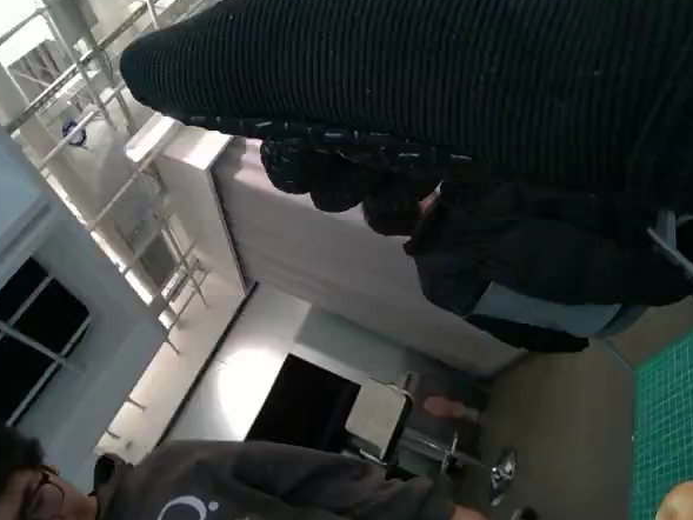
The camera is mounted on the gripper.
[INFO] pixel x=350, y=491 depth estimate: 72.3 centimeters.
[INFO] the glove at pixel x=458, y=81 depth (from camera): 5.8 centimeters.
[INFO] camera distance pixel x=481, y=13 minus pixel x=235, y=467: -64.7 centimeters.
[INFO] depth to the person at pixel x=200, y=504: 64.6 centimeters.
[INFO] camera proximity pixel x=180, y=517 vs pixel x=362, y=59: Pixel x=362, y=59.
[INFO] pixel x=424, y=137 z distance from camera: 6.3 centimeters.
